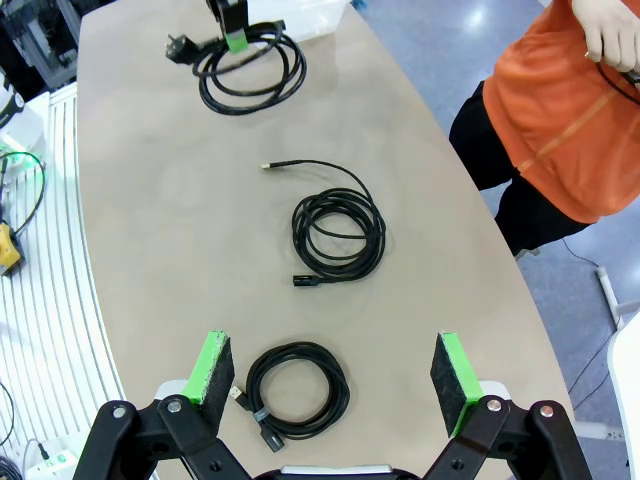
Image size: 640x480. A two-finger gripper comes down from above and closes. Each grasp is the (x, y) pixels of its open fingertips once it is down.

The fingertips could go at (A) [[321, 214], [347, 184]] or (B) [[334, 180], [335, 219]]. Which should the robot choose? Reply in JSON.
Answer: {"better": "B", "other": "too_narrow"}

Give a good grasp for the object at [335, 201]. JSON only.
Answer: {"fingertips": [[325, 219], [334, 253]]}

